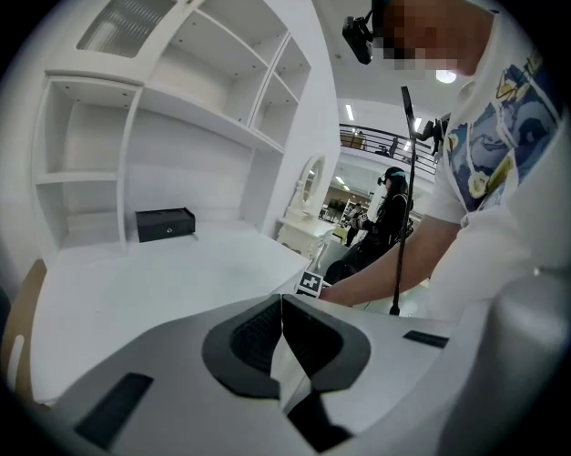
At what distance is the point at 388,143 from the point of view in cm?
297.2

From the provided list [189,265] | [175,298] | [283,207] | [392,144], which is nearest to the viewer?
[175,298]

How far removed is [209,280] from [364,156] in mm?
4069

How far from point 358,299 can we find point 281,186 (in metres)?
1.098

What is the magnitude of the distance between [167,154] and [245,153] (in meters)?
0.446

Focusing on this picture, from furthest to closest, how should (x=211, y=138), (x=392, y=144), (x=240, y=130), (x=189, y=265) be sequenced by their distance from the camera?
(x=392, y=144), (x=211, y=138), (x=240, y=130), (x=189, y=265)

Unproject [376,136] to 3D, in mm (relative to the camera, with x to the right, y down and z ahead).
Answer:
(2591, -2586, 3083)

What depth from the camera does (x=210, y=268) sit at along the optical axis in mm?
414

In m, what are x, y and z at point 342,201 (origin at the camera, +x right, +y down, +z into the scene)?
(1.914, -0.883, 4.360)

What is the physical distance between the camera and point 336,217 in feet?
14.564

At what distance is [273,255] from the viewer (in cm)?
64.5

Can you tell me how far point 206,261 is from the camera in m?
0.435

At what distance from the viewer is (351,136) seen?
3.328 m

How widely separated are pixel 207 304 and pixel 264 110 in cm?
104.8

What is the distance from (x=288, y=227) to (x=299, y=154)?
2.358 feet

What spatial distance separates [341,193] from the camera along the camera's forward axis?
432.9cm

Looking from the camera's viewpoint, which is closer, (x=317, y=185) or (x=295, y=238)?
(x=295, y=238)

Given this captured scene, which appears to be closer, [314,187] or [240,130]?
[240,130]

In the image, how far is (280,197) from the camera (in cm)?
127.7

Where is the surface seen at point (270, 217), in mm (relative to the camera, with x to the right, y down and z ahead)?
(-144, -102, 1263)

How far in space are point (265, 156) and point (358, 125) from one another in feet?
14.361

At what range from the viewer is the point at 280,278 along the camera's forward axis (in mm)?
496

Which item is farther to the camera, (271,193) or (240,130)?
(271,193)
